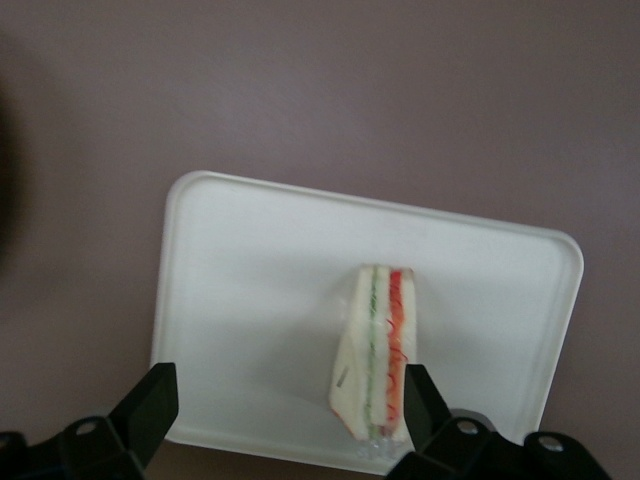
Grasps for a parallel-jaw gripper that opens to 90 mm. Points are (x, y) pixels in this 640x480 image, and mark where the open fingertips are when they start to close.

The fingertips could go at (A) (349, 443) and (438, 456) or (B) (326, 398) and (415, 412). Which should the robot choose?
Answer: B

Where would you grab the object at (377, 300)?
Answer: [[331, 372], [418, 380]]

